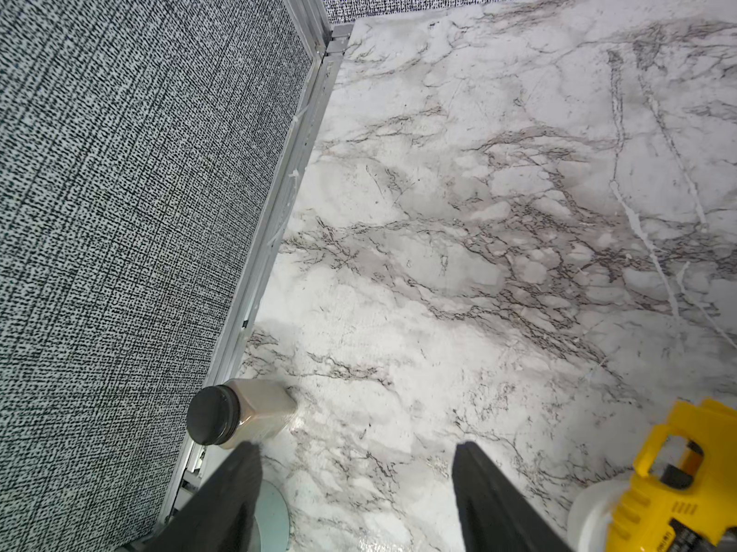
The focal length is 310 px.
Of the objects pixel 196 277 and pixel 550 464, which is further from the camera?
pixel 196 277

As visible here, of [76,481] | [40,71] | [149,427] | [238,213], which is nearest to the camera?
[40,71]

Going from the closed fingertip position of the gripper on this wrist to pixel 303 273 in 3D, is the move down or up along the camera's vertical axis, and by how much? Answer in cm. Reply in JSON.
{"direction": "up", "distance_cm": 5.5}

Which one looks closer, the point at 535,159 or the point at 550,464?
the point at 550,464

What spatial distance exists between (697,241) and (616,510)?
0.767 feet

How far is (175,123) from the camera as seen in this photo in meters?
0.324

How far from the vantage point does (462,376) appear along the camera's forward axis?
29.4 cm

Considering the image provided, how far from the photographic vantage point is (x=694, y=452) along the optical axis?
161 mm

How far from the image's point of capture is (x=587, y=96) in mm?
343

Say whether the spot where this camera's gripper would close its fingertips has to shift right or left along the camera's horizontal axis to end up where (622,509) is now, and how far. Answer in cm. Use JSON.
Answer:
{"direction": "right", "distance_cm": 13.8}

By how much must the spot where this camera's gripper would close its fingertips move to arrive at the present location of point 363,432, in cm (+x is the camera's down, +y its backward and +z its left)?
(9.2, -20.7, 0.0)

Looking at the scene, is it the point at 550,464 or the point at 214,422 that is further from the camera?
the point at 550,464

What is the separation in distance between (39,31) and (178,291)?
0.760 feet

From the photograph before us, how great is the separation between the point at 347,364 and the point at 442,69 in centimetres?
36.2

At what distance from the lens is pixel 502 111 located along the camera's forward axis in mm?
363

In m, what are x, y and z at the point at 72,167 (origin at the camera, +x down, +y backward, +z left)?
(-0.085, -0.247, 0.250)

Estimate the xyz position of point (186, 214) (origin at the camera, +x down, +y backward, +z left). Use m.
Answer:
(-0.067, -0.351, 0.213)

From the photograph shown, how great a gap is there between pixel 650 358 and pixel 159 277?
18.51 inches

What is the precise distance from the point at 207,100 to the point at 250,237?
0.560 ft

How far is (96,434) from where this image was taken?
0.948 feet

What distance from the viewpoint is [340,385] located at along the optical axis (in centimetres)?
31.9

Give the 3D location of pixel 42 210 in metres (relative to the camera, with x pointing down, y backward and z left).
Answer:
(-0.049, -0.232, 0.261)

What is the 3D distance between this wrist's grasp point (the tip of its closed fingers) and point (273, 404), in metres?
0.221

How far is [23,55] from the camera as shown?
213 millimetres

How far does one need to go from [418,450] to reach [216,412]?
7.05 inches

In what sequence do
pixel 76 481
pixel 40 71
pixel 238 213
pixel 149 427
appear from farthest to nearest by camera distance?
pixel 238 213 → pixel 149 427 → pixel 76 481 → pixel 40 71

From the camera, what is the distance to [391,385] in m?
0.307
